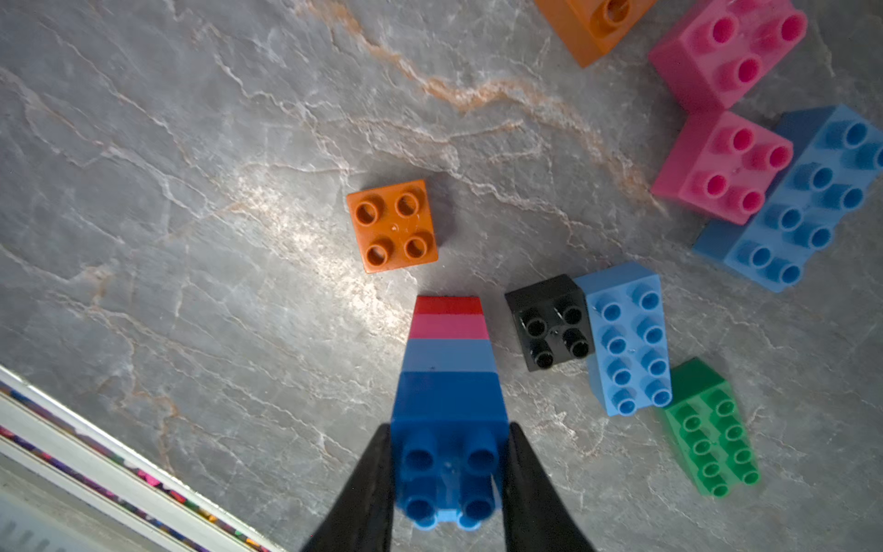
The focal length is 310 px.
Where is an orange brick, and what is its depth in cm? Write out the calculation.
Position in the image: (392, 224)
Opposite edges: (355, 234), (432, 220)
Size in pixels = √((432 − 355)² + (234 − 220)²) = 78 px
Actual size ≈ 3.1 cm
Depth = focal length × actual size ÷ size in pixels = 310 × 3.1 ÷ 78 = 12.3 cm
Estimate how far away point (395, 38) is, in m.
0.122
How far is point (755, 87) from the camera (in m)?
0.127
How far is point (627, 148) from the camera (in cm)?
13.4
